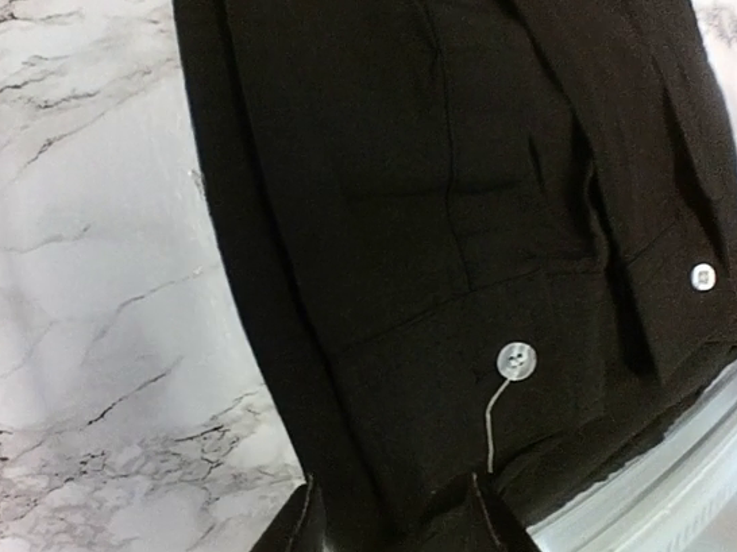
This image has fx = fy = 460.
Query: Quick one: the surface at (335, 362) or the surface at (671, 334), which is farther out from the camera? Reply in plain English.
Result: It would be the surface at (671, 334).
Query: Quick one: depth of the surface at (103, 193)? No need to be exact. Reply in plain English.
Result: Maybe 4 inches.
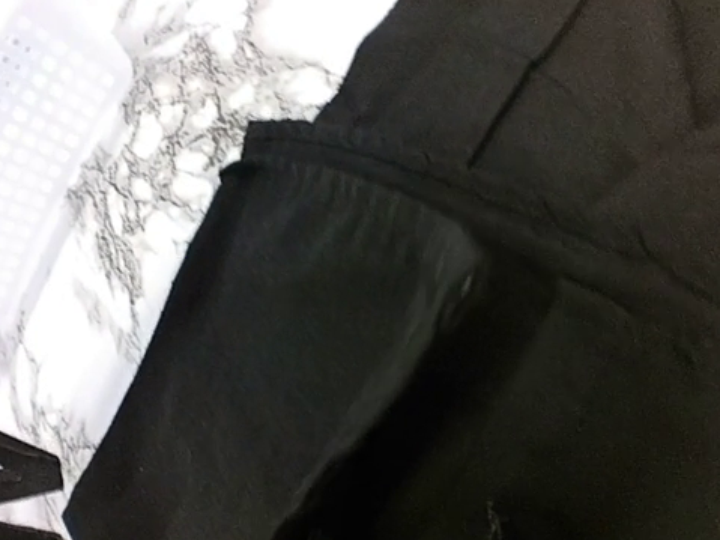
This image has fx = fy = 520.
Query: Quick one: the surface at (385, 53) or the surface at (36, 253), which is farther out from the camera? Reply in plain English.
Result: It would be the surface at (36, 253).
Query: Quick one: depth of the surface at (411, 62)? No need to be exact. Reply in plain English.
Result: Maybe 7 inches.
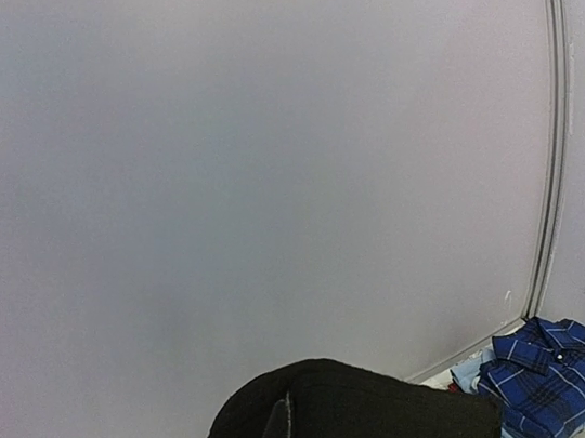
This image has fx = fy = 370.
Query: Quick one: the surface at (325, 244) or the surface at (478, 224), which is farther out from the camera? Reply in plain English.
Result: It would be the surface at (478, 224).
Query: Quick one: depth of the surface at (141, 70)? No need to be exact. Reply in plain English.
Result: Maybe 14 inches.
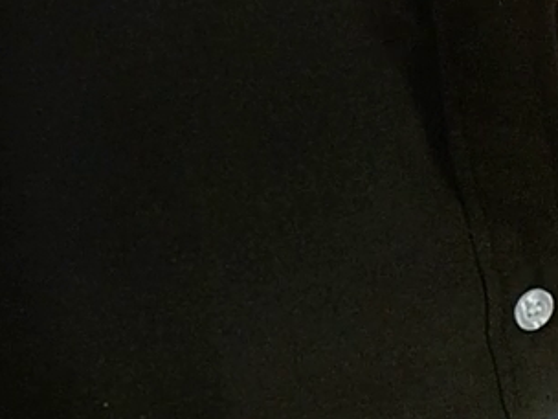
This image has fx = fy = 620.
Query: Quick one: the surface at (531, 140) or the surface at (78, 68), which is farther out from the camera? Reply in plain English.
Result: It would be the surface at (531, 140).
Query: Quick one: depth of the surface at (290, 11)? No need to be exact. Reply in plain English.
Result: Maybe 5 inches.
